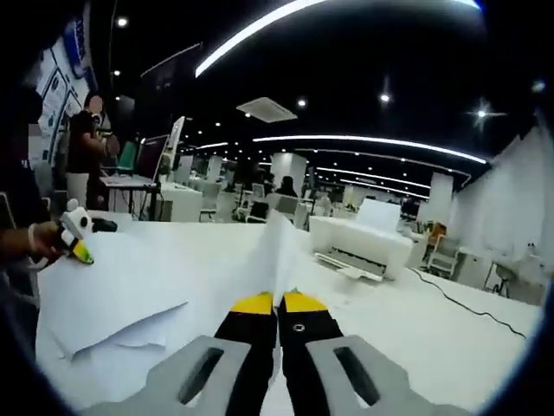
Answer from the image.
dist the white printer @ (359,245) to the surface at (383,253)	0.100 m
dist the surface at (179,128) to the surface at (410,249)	3.970 m
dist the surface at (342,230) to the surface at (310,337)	0.632 m
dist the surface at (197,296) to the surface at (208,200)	2.768 m
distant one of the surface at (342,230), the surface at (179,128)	The surface at (179,128)
